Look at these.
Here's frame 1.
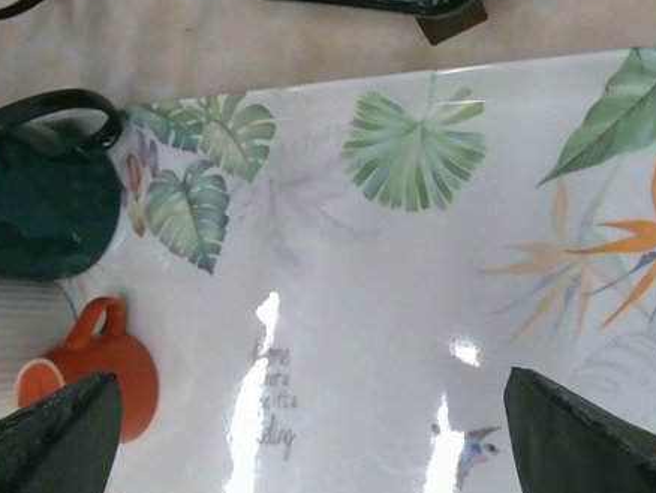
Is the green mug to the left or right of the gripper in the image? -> left
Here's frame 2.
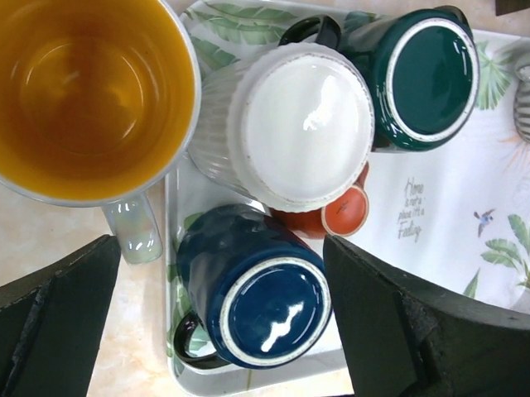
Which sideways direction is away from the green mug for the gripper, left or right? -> left
